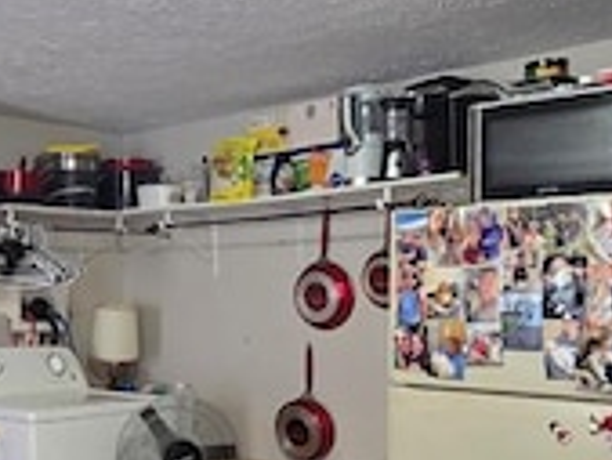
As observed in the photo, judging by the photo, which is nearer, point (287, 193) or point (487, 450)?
point (487, 450)

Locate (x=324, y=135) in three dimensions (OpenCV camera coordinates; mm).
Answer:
(30, -299, 3337)

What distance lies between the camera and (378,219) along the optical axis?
11.6 feet

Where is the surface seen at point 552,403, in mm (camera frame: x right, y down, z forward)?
(524, 400, 2418)

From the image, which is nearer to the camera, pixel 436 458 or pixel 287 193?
pixel 436 458

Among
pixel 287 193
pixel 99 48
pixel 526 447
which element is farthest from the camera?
pixel 287 193

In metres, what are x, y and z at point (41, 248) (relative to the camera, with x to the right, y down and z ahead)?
(-1.08, 0.07, 3.92)

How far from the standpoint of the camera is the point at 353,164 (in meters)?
3.19

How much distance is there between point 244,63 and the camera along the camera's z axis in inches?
124

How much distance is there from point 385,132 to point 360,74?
328mm

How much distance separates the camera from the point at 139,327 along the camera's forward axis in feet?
13.4

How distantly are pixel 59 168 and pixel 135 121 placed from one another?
48 centimetres

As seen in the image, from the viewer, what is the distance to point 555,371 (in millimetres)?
2417

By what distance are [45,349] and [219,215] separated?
2.77 feet

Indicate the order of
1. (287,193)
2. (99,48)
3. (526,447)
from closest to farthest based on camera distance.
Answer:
(526,447)
(99,48)
(287,193)

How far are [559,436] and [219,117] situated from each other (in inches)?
79.6

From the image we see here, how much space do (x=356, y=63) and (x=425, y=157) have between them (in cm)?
39

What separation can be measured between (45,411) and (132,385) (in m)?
0.91

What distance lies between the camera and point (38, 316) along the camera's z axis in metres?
3.85

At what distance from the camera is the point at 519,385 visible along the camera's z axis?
2.46 meters

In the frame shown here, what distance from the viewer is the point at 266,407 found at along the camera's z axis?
3.81 meters

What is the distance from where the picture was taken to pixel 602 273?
2385 mm

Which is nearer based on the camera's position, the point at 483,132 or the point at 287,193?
the point at 483,132
